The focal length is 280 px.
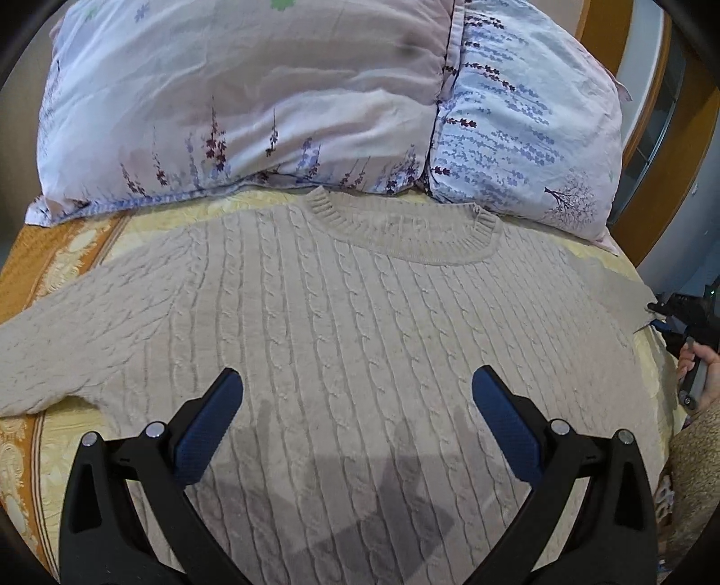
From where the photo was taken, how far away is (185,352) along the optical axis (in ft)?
0.441

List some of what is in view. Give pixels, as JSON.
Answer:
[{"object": "beige cable-knit sweater", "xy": [342, 324]}]

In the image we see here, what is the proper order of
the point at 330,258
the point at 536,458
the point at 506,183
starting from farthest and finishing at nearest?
the point at 506,183
the point at 330,258
the point at 536,458

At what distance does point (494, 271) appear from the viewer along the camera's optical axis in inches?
9.63

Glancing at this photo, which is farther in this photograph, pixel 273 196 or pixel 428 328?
pixel 273 196

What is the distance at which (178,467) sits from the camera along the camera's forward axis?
5.3cm

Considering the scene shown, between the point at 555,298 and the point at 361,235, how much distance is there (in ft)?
0.701

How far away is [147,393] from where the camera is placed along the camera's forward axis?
0.364ft

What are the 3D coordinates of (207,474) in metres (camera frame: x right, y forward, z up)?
(-0.076, 0.101, -0.090)

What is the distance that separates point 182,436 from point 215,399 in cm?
2.3

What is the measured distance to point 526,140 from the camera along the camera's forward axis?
0.252m

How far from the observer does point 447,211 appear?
292 millimetres

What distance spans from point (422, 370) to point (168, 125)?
0.289 m

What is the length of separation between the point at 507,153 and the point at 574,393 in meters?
0.266

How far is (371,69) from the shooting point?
0.685ft

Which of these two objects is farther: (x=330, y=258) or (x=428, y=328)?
(x=330, y=258)

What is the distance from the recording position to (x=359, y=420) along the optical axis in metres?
0.141

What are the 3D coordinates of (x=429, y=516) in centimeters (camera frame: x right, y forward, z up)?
(3.8, 10.9, -11.9)
